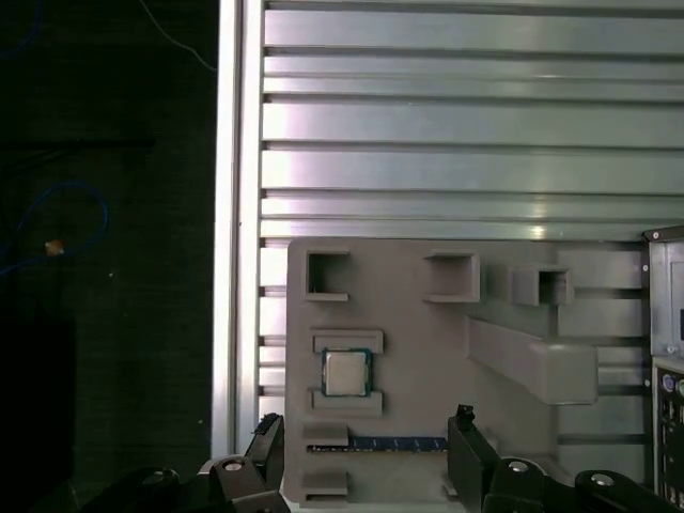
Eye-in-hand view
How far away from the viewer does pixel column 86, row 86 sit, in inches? roughly 48 in
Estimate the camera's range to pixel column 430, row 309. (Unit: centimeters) roughly 34 cm
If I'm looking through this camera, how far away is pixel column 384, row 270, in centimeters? roughly 34 cm
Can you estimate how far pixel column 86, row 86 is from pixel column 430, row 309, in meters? roughly 1.32 m
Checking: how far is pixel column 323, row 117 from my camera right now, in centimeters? roughly 35 cm
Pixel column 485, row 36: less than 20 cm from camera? nope
